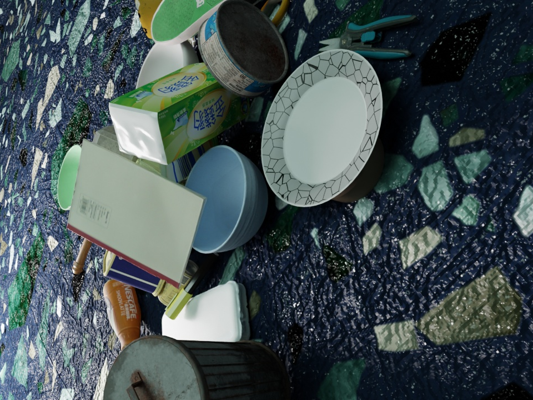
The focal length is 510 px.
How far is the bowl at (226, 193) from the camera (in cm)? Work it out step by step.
Endpoints: (225, 145), (225, 251)
Real span ≈ 15.1 cm
Span in the image = 251 - 145 = 106 px
Depth = focal length · real span / span in the image = 510 · 15.1 / 106 = 72.7 cm
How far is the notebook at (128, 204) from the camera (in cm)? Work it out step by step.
Endpoints: (75, 184), (193, 241)
Real span ≈ 19.0 cm
Span in the image = √((193 - 75)² + (241 - 184)²) = 131 px
Depth = focal length · real span / span in the image = 510 · 19.0 / 131 = 74.0 cm
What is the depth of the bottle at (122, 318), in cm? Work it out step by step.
Endpoints: (109, 279), (125, 346)
Real span ≈ 12.5 cm
Span in the image = √((125 - 109)² + (346 - 279)²) = 69 px
Depth = focal length · real span / span in the image = 510 · 12.5 / 69 = 92.4 cm
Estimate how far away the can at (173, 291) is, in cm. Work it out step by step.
Endpoints: (194, 263), (160, 302)
Real span ≈ 8.5 cm
Span in the image = √((194 - 160)² + (302 - 263)²) = 52 px
Depth = focal length · real span / span in the image = 510 · 8.5 / 52 = 83.4 cm
